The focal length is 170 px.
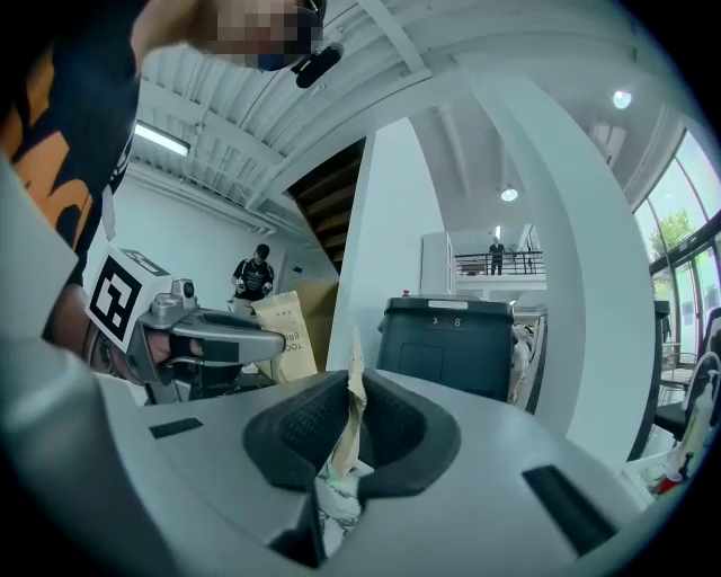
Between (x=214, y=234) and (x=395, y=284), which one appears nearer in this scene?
(x=395, y=284)

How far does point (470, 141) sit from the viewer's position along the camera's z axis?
2521 millimetres

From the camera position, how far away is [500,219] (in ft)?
13.672

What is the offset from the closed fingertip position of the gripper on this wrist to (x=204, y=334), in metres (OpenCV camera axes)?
(-0.122, -0.012, 0.003)

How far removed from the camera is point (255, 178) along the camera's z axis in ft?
6.822

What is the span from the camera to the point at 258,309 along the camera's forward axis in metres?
0.160

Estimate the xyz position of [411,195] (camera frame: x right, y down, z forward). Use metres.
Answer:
(0.542, -0.917, 1.594)

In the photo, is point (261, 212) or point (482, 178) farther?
point (482, 178)

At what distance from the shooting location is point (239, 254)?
116.83 inches

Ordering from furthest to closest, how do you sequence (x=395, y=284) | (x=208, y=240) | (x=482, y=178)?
(x=482, y=178), (x=208, y=240), (x=395, y=284)

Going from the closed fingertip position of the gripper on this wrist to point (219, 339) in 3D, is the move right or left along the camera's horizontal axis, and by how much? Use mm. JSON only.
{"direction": "left", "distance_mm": 111}

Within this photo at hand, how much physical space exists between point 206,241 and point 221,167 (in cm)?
140.6

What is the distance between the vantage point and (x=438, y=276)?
1.571 metres

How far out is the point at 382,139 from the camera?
1.163 metres

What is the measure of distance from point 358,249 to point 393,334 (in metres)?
0.464

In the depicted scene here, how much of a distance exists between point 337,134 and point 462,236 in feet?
17.943

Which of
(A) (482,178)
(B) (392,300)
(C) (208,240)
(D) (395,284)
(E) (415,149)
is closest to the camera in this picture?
(B) (392,300)

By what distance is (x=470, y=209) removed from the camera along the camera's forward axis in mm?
4468

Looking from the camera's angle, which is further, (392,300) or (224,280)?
(224,280)

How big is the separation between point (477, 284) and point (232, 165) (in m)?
6.460

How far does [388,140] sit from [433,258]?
3.994ft

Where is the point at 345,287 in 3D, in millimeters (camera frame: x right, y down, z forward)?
(-71, 18, 865)

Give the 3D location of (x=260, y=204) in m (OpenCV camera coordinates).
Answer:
(-1.632, -1.326, 2.438)

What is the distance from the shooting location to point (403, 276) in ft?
4.405

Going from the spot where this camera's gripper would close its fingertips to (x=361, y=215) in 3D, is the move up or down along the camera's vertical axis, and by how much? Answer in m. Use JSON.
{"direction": "up", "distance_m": 0.446}

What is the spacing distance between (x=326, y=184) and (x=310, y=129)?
68.0 cm

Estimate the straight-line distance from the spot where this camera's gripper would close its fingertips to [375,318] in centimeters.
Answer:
91.3
